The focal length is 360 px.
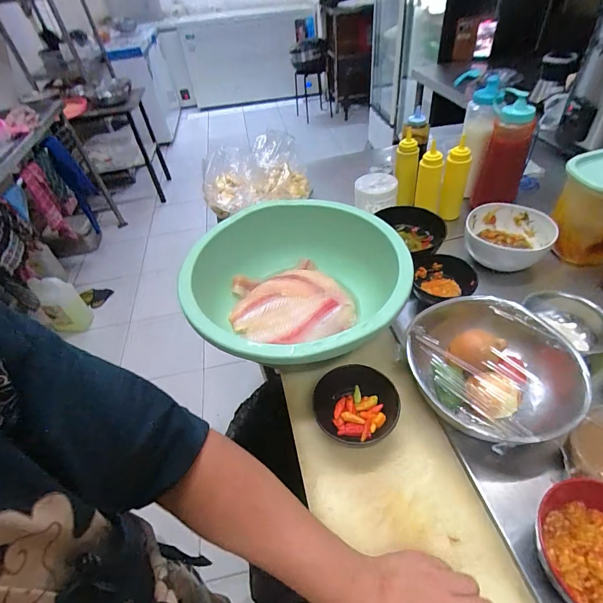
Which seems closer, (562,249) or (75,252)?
(562,249)

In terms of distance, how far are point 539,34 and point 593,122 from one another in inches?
37.05

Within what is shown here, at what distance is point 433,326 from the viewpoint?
1.762 ft

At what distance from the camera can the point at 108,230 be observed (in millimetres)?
2492

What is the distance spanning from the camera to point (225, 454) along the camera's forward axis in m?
0.360

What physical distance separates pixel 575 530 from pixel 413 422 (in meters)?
0.191

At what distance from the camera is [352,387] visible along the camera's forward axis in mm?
506

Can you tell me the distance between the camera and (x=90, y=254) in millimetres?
2416

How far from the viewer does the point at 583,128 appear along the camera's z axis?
875 millimetres

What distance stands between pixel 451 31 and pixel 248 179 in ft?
4.265

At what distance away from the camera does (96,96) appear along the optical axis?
2335mm

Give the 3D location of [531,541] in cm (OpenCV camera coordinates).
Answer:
(24.8, 25.9, 38.9)

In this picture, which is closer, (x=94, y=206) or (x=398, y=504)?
(x=398, y=504)

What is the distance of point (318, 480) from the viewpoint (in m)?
0.459

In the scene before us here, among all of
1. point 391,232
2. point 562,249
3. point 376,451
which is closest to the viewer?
point 376,451

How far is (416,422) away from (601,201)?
1.532 feet

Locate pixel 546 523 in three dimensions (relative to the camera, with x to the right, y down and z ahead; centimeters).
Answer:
(25.6, 23.1, 37.5)

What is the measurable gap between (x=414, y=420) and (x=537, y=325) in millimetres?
220

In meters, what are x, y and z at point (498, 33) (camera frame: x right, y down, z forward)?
(0.809, -1.103, 1.452)

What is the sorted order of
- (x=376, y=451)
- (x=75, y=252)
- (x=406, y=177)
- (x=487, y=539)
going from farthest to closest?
(x=75, y=252) > (x=406, y=177) > (x=376, y=451) > (x=487, y=539)

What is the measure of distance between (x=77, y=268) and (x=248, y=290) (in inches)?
89.40

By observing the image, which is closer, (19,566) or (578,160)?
(19,566)

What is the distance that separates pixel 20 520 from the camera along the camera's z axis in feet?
0.643
